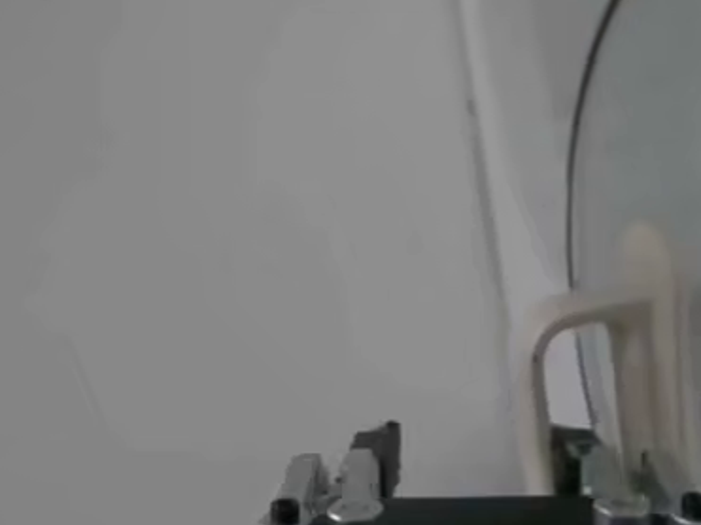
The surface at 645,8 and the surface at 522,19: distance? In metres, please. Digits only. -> 0.147
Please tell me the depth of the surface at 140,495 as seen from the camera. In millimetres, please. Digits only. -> 574
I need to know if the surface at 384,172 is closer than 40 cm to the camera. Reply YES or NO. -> NO
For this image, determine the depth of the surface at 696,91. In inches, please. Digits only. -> 7.0
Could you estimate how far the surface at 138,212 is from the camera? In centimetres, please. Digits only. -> 54.2
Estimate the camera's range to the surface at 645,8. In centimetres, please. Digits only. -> 20.0
